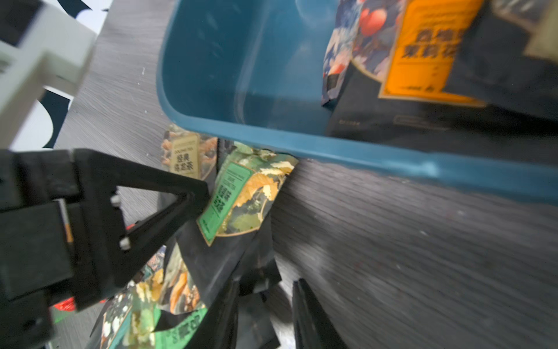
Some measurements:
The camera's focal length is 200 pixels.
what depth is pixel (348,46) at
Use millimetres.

107 millimetres

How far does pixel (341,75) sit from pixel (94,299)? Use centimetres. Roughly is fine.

15 centimetres

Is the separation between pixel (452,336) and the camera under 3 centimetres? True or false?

false

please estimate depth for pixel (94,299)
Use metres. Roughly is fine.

0.08 metres

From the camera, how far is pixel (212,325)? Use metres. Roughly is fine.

0.06 metres

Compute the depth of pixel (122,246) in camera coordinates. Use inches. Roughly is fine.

4 inches

